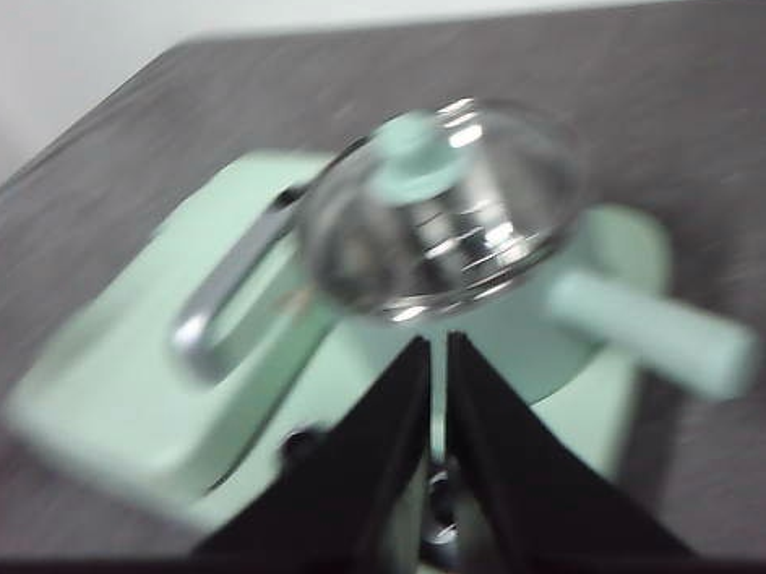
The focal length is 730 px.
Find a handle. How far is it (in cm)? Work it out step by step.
Position in the image: (693, 347)
Edge pixels: (552, 287), (754, 374)
Size in the image = sqrt((754 - 552)^2 + (374 - 287)^2) = 220 px
Actual size: about 8.9 cm
Depth = focal length * actual size / size in the image = 730 * 8.9 / 220 = 29.5 cm
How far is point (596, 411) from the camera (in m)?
0.354
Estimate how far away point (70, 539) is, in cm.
45.6
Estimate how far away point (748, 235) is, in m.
0.474
